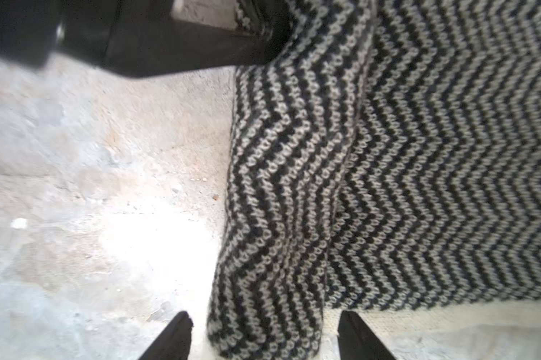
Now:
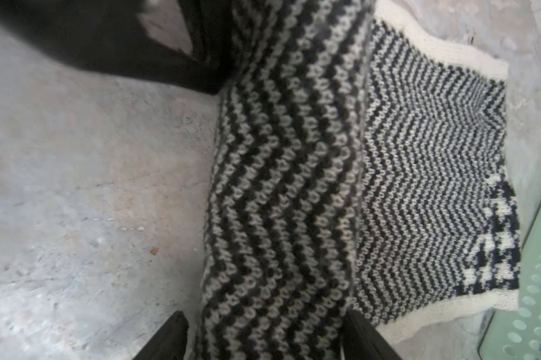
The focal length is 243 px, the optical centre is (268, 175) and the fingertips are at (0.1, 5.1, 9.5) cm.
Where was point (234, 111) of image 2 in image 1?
[253, 89]
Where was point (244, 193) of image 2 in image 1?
[257, 162]
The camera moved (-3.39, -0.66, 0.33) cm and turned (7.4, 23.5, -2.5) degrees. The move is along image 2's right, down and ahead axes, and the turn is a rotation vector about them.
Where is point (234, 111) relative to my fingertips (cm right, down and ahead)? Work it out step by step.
Same point in image 1: (253, 89)
Lens distortion: small
Without the rotation = (253, 89) rotated by (-7.4, -23.5, 2.5) degrees = (150, 113)
Shift in x = 150 − 234 = -84 px
Pixels from centre = 150 − 268 = -118 px
Depth = (focal length × move right − pixels from centre × move ahead) ÷ shift = (243 × (-3.39) − (-118) × 0.33) ÷ (-84) = (-823.77 − (-38.94)) ÷ (-84) = -784.83 ÷ (-84) = 9.3 cm
Right of the camera ≈ -1.3 cm
Down from the camera ≈ -2.3 cm
Offset = (right, down, depth) − fingertips = (-1.3, -2.3, 9.3) − (0.1, 5.1, 9.5) = (-1.4, -7.4, -0.2) cm
Would closing now pinch that exact spot? no
